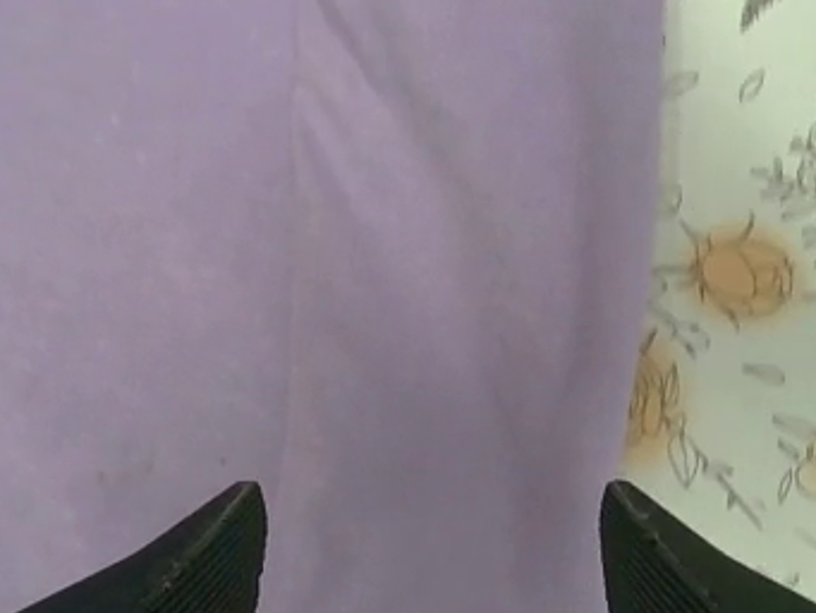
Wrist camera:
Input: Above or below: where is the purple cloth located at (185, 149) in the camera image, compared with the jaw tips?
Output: above
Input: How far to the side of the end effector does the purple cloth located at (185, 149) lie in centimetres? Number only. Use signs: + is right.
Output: -6
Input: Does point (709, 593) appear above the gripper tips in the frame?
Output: no
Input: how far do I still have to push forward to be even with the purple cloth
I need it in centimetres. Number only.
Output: 11
